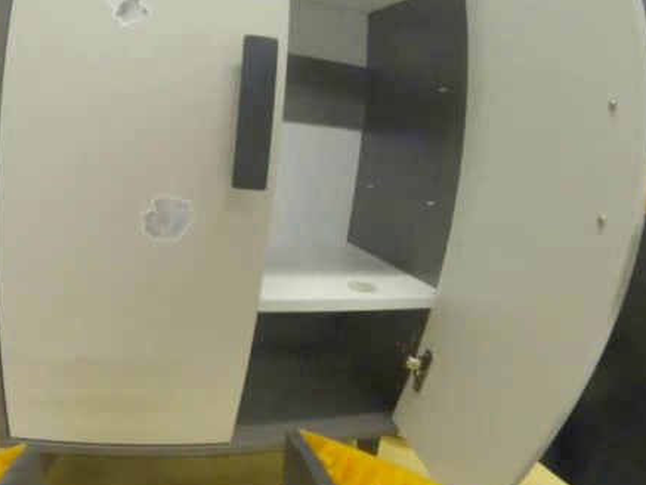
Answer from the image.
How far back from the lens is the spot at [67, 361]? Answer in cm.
I'd estimate 40.7 centimetres.
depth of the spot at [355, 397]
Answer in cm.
Its depth is about 69.5 centimetres.
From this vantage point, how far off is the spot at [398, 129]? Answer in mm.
694 millimetres.
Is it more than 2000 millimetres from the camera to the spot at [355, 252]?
no
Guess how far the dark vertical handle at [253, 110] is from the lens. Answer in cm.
Approximately 38.1 centimetres.
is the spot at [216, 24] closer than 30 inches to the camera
yes
